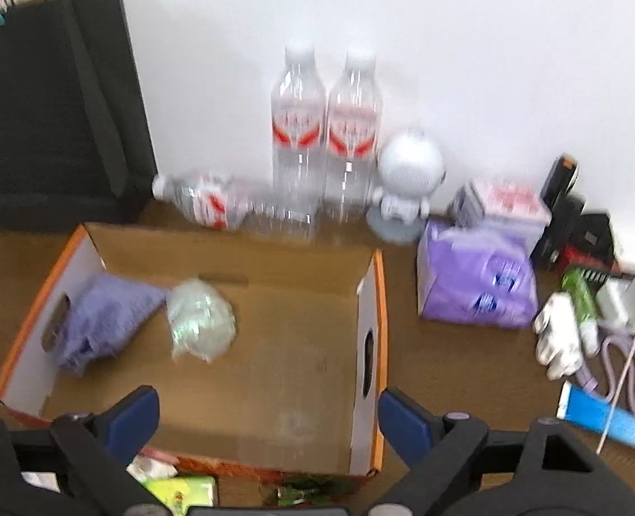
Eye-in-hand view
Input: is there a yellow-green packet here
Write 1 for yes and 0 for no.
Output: 1
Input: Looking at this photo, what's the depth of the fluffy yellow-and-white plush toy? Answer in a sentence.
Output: I can't see the fluffy yellow-and-white plush toy here.
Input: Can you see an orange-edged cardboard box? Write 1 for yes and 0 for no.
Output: 1
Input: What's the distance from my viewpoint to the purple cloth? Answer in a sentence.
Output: It's about 36.8 centimetres away.
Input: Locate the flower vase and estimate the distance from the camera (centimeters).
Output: The camera can't see the flower vase from here.
